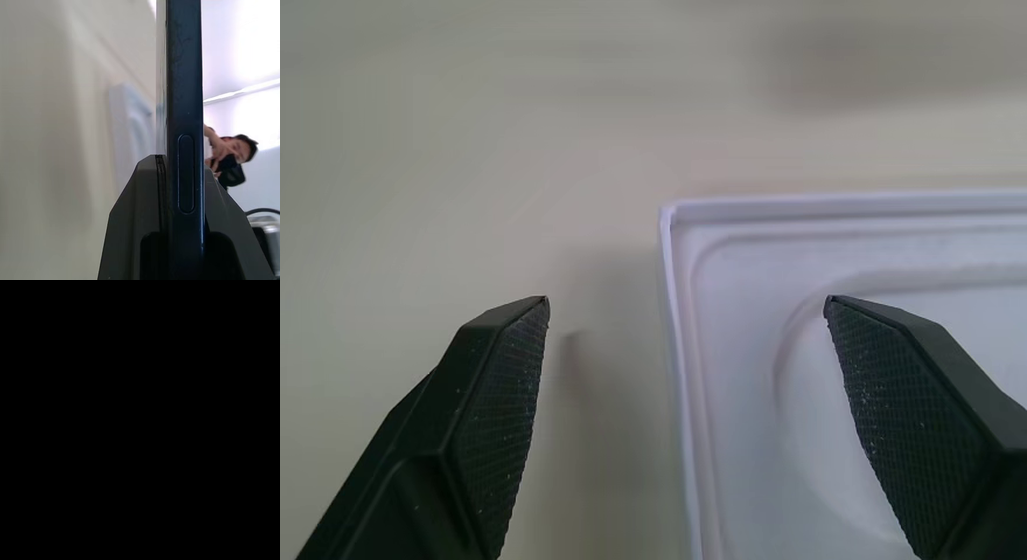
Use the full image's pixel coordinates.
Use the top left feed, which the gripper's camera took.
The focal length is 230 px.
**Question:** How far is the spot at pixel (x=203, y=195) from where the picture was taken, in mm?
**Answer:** Close to 60 mm.

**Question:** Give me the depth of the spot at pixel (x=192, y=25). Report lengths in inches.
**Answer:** 2.4 in from the camera.

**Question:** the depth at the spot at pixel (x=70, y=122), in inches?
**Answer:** I'd estimate 7.3 in.

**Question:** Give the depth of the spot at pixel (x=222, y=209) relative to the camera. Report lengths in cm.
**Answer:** I'd estimate 6.8 cm.

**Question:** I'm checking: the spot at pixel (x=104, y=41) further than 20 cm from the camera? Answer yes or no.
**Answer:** yes

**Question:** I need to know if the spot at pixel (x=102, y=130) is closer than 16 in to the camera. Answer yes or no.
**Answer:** yes

